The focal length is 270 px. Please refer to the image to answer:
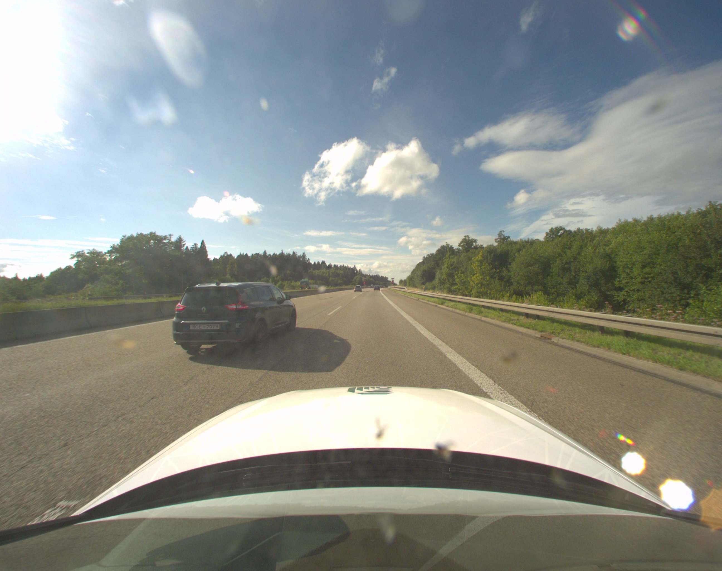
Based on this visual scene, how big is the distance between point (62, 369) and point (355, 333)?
6.46m

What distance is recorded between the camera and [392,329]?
9211mm

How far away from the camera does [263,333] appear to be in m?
6.45

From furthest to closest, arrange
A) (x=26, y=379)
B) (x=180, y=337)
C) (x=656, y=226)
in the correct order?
(x=656, y=226)
(x=26, y=379)
(x=180, y=337)

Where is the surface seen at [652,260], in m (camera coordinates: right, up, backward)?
(32.14, 2.61, -30.31)

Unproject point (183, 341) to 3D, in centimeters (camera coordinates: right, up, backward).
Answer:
(-284, -89, -420)

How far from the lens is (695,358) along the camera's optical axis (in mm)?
4668

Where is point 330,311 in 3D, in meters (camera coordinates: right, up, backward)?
(-2.02, -1.57, -15.38)

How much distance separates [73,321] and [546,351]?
591 inches

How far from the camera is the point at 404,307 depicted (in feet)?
57.1

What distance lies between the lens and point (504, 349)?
6218 mm

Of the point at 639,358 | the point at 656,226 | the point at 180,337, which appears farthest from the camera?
the point at 656,226

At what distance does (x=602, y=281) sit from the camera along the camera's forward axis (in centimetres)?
3524

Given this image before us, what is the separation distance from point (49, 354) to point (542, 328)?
42.3 feet

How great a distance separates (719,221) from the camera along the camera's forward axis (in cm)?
2778

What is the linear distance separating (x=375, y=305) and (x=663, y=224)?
134 ft

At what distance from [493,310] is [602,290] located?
36.0m

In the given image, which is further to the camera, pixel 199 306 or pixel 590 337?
pixel 590 337

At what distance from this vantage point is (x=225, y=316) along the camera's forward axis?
466 centimetres

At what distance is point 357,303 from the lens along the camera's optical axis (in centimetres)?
2224

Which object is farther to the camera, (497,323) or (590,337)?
(497,323)

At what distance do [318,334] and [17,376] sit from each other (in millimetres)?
5840

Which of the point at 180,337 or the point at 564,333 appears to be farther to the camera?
the point at 564,333
